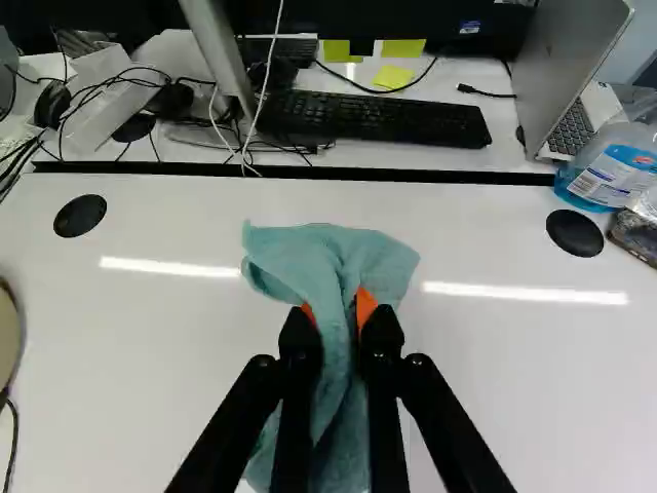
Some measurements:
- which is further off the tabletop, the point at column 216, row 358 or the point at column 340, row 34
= point at column 340, row 34
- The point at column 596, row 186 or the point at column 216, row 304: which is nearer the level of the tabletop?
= point at column 216, row 304
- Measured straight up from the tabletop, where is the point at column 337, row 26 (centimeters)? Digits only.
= 15.4
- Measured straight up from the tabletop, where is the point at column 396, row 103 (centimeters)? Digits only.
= 2.9
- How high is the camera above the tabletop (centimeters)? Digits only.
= 33.9
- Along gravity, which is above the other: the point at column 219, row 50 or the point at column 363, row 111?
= point at column 219, row 50
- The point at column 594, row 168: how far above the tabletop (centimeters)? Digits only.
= 7.2
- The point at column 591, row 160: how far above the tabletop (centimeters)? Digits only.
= 7.7
